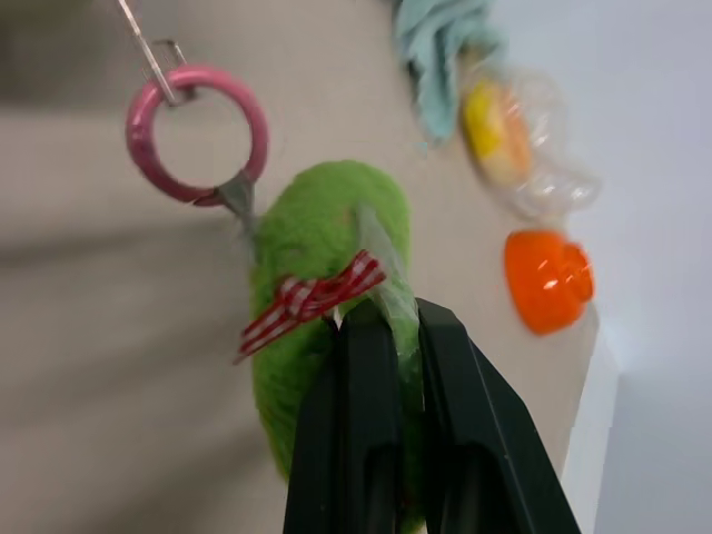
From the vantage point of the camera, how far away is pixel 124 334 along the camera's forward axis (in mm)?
141

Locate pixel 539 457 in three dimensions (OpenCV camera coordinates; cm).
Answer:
(2.6, 2.7, 6.0)

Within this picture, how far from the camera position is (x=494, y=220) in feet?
1.368

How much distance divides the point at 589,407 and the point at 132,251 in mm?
503

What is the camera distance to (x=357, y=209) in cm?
9.7

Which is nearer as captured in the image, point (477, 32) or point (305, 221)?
point (305, 221)

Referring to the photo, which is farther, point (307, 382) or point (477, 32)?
point (477, 32)

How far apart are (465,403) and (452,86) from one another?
1.156 ft

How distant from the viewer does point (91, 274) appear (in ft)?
0.453

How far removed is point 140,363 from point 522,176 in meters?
0.356

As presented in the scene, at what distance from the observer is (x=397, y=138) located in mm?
316

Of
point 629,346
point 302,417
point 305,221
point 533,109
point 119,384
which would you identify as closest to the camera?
point 302,417

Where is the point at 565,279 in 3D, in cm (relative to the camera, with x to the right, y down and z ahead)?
(19.7, 1.3, 40.0)

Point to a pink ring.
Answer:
[196,135]

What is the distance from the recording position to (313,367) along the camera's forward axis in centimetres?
8.2

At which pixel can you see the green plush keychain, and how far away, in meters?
[324, 335], 0.084 meters

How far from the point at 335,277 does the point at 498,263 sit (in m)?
0.344

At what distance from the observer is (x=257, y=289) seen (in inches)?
3.63

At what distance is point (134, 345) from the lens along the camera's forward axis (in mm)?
142
